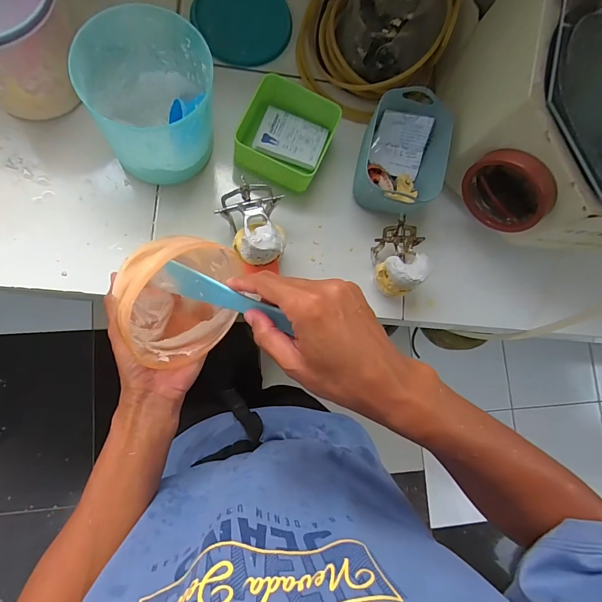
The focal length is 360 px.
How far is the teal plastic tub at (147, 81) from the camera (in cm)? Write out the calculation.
Opposite edges: (142, 3), (144, 182)
True size ≈ 24.6 cm
Size in pixels = sqrt((144 - 142)^2 + (182 - 3)^2) = 179 px
Depth = focal length * true size / size in pixels = 360 * 24.6 / 179 = 49.5 cm
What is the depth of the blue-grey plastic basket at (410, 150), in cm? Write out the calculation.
Opposite edges: (403, 87), (402, 215)
True size ≈ 20.1 cm
Size in pixels = sqrt((403 - 402)^2 + (215 - 87)^2) = 128 px
Depth = focal length * true size / size in pixels = 360 * 20.1 / 128 = 56.5 cm
